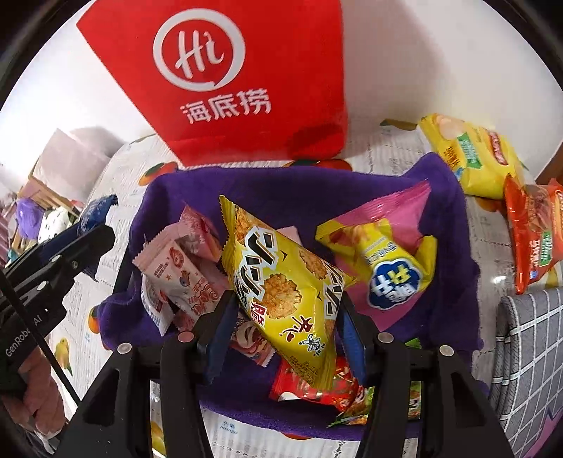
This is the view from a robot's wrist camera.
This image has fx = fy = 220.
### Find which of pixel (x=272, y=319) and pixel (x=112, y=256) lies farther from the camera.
pixel (x=112, y=256)

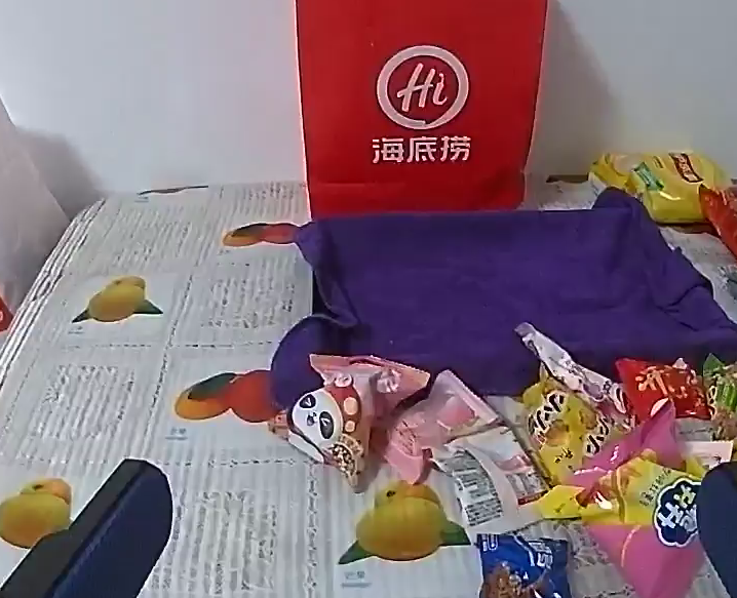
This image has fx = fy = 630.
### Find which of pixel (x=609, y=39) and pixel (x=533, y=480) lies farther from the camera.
pixel (x=609, y=39)

